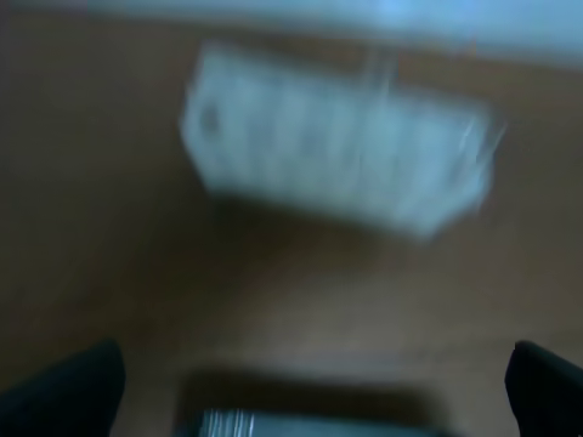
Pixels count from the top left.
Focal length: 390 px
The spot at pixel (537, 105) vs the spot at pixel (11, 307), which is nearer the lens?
spot at pixel (11, 307)

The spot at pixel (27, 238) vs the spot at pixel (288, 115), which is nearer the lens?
spot at pixel (288, 115)

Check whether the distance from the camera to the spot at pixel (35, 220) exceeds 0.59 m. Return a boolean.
false

